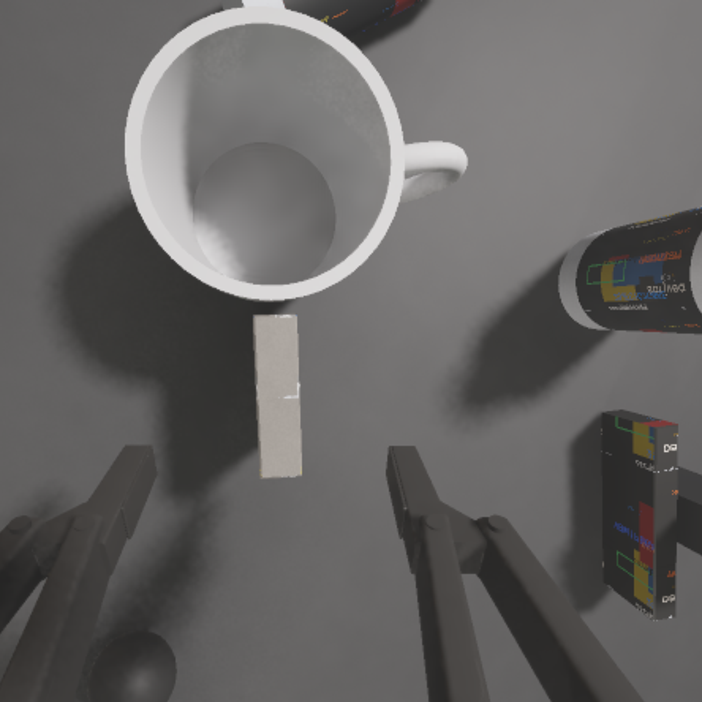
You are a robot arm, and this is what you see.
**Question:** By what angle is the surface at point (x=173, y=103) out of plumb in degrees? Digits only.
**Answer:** 0

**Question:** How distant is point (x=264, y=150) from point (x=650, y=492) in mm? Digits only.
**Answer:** 263

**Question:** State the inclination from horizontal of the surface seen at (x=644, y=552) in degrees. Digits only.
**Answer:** 90

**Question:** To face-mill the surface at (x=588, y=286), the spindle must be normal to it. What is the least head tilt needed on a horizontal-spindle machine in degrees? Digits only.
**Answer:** 0

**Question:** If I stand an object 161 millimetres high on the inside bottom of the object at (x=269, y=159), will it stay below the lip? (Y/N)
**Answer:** N

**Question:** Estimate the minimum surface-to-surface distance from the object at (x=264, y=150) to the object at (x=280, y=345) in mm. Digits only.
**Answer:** 5

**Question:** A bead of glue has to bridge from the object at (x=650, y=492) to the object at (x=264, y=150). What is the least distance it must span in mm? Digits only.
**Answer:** 160

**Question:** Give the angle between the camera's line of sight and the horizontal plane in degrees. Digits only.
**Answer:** 78

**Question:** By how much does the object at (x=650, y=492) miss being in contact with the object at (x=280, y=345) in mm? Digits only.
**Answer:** 182

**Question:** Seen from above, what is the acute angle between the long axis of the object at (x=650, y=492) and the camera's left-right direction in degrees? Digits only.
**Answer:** 85

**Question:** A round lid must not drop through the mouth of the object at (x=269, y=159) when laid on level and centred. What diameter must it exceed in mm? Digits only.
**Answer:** 78

